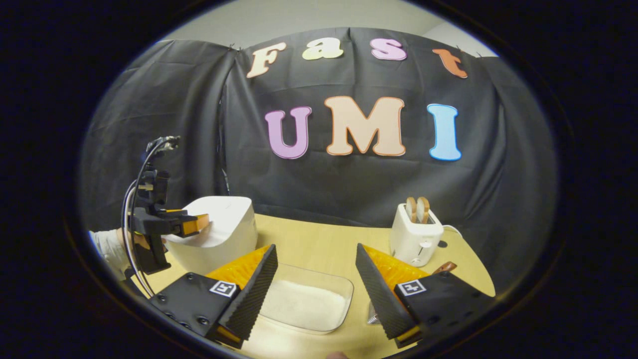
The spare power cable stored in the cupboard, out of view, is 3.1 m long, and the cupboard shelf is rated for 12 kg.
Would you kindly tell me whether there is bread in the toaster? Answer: Yes, there is.
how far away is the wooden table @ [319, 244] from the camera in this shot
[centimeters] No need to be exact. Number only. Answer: 56
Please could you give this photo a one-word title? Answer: Kitchenware
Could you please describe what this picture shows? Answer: A fisheye view from a gripper shows a wooden table with a white toaster holding bread, a clear tray and a white appliance, in front of a black curtain with colourful letters.
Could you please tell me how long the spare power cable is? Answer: 3.1 m
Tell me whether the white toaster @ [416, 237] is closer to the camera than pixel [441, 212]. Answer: yep
